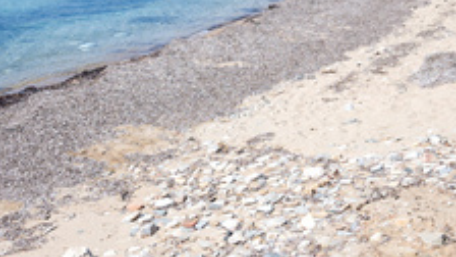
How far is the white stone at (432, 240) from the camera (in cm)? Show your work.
Endpoints: (419, 238), (446, 240)
True size ≈ 25.4 cm
Size in the image = sqrt((446 - 419)^2 + (240 - 238)^2) = 27 px
Focal length ≈ 590 px
Depth = focal length * true size / size in the image = 590 * 25.4 / 27 = 555.0 cm
